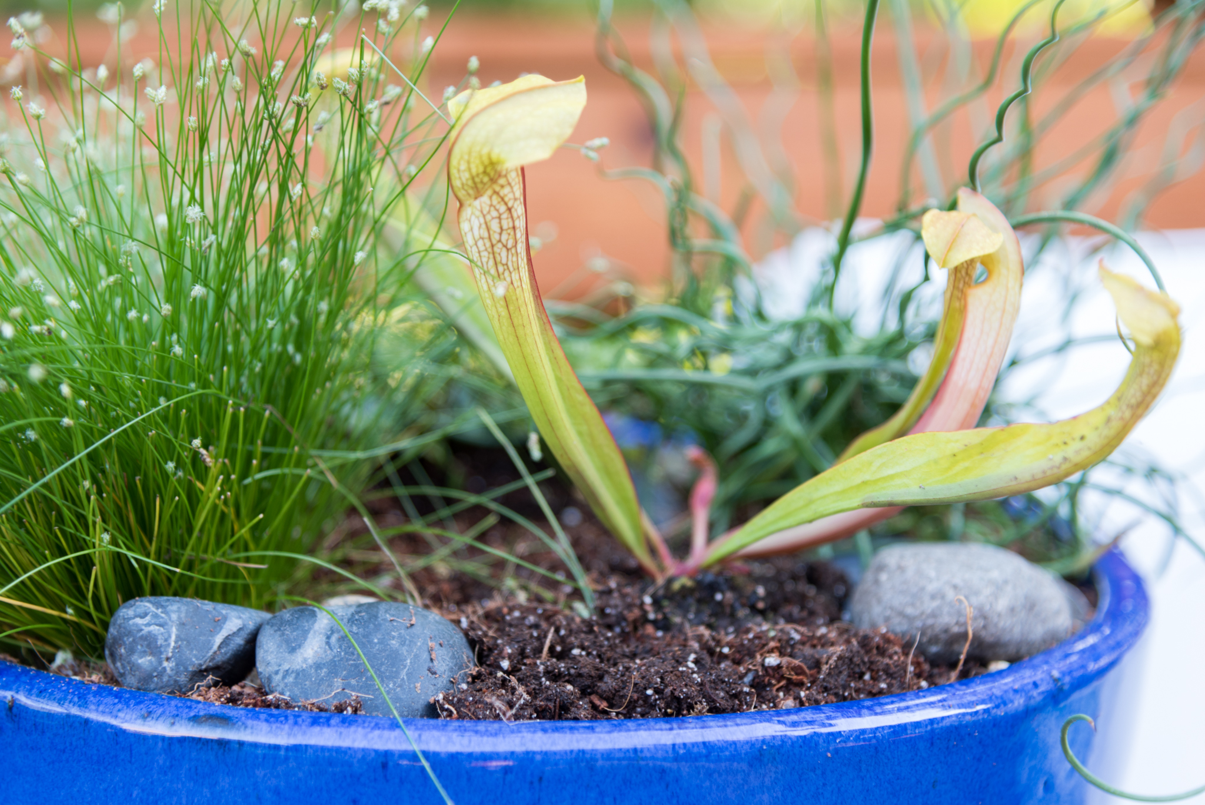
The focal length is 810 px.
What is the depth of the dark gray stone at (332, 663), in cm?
33.4
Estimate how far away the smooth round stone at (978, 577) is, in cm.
41.4
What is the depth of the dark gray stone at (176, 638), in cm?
33.1
